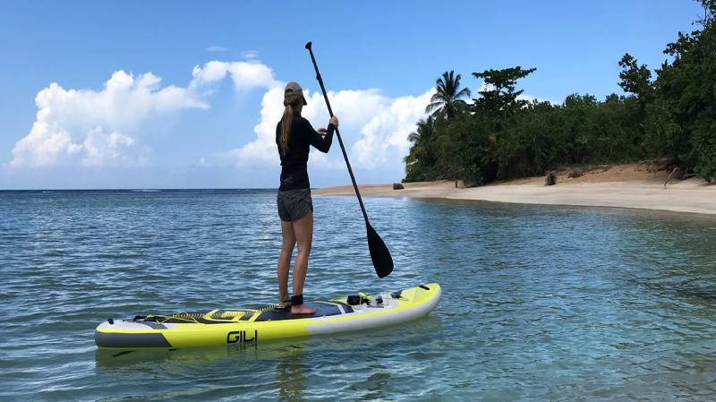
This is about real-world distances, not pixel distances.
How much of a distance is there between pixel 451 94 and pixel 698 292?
57.2 meters

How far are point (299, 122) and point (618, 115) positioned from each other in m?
40.6

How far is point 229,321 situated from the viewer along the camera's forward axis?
614cm

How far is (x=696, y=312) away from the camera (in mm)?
7293

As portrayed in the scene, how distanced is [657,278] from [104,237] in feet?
60.0

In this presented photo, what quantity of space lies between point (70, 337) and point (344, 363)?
3.53m

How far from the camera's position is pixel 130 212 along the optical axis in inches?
1630

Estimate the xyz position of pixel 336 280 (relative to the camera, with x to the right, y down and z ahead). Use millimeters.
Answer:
(-400, 1513, 10172)

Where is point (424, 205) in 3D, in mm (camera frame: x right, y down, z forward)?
(4608, 309, 37000)

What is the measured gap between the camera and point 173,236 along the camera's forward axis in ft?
66.0

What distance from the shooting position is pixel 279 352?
5.84 m

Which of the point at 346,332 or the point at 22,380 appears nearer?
the point at 22,380

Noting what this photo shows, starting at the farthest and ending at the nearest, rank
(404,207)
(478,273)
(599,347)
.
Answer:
(404,207) → (478,273) → (599,347)

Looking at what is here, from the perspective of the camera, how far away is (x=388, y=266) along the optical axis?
25.0 feet

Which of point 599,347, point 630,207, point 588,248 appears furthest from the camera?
point 630,207

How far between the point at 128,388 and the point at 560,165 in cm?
4591

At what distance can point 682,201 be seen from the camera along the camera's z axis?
2491cm

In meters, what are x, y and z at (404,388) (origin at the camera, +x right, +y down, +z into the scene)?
(0.42, 1.69, 4.82)

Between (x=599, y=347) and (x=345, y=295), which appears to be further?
(x=345, y=295)

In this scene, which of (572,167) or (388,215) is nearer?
(388,215)

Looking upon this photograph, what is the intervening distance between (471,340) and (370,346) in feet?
3.93

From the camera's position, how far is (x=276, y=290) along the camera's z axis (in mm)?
9422

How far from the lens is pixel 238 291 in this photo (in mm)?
9383
